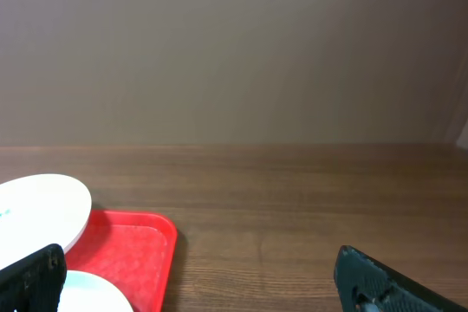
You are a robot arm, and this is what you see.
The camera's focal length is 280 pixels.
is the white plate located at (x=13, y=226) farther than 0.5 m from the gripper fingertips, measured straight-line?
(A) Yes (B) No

B

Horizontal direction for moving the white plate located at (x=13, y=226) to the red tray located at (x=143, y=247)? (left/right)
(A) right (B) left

A

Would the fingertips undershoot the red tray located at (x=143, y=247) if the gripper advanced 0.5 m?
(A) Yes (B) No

B

